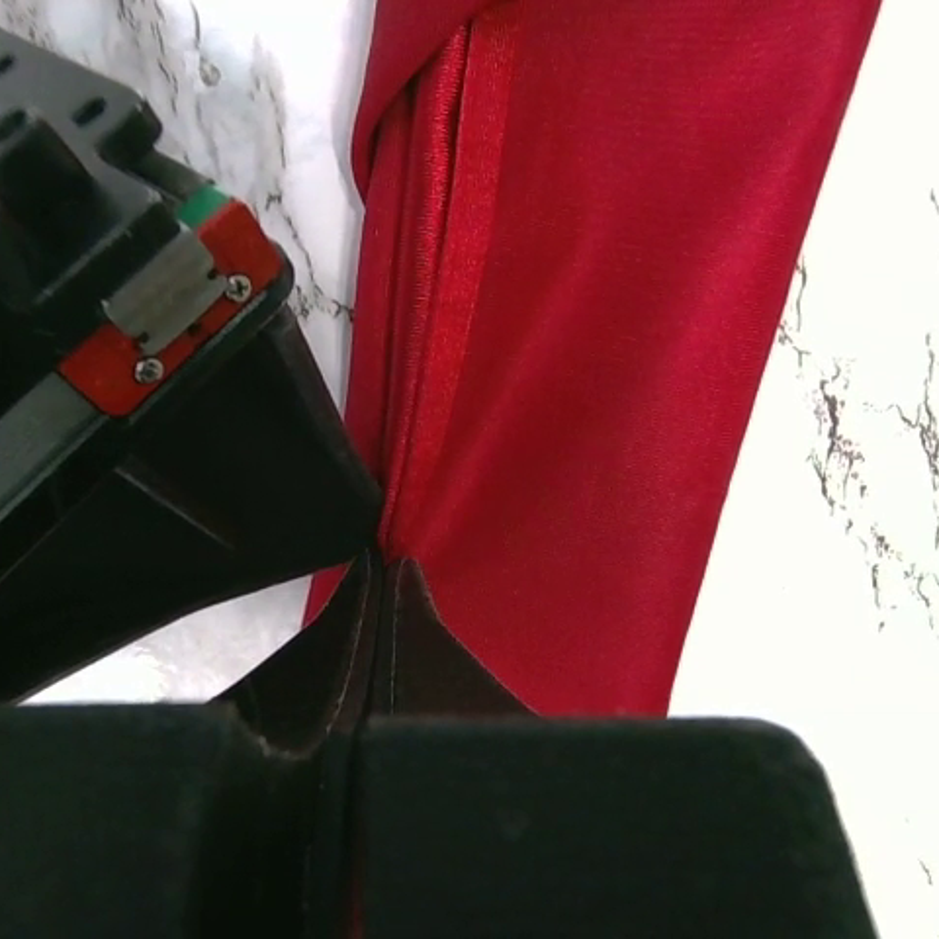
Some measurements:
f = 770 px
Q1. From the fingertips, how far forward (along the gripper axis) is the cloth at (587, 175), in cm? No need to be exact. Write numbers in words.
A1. Five centimetres.

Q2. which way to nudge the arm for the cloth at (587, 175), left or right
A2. Right.

